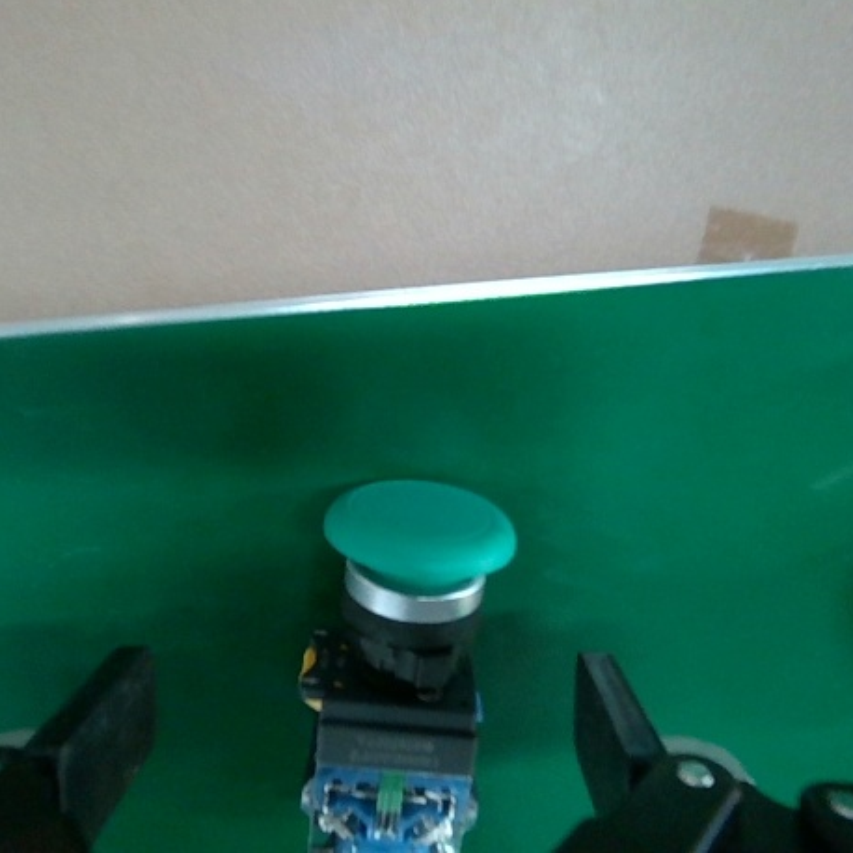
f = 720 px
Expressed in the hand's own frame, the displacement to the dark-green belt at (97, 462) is 0.058 metres left, 0.049 metres up and 0.003 metres back.
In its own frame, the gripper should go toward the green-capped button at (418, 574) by 0.011 metres right and 0.028 metres up.
